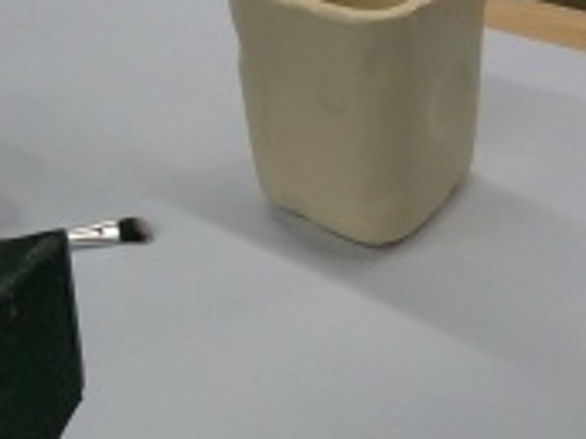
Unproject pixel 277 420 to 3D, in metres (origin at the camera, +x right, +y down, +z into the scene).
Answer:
(-0.005, 0.068, 0.253)

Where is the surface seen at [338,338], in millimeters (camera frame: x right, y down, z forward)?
(18, 45, 277)

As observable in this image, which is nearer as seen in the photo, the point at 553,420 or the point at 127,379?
the point at 553,420

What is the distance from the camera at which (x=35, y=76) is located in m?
0.467

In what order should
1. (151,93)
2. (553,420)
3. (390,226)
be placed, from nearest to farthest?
1. (553,420)
2. (390,226)
3. (151,93)

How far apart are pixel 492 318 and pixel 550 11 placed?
0.318 meters

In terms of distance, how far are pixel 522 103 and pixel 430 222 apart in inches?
4.40

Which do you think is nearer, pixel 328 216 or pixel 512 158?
pixel 328 216

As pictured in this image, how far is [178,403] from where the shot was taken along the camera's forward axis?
262 mm

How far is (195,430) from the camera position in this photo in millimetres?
253

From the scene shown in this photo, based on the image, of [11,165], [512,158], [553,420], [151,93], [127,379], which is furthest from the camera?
[151,93]

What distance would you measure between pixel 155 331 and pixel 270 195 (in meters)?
0.081

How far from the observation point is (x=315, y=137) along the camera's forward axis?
11.20 inches

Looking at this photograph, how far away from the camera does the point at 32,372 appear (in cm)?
8.1

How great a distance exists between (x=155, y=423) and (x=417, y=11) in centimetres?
16.5

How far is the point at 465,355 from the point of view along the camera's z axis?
265mm

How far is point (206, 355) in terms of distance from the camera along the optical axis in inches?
10.95

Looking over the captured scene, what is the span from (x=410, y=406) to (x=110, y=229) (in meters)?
0.162

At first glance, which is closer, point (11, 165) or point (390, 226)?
point (390, 226)

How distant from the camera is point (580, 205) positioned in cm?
32.1

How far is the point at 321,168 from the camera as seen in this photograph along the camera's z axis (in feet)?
0.959

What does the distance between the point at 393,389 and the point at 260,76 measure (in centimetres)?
12.7

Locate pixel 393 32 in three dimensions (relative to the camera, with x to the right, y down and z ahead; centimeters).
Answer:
(3.4, -6.2, 24.4)
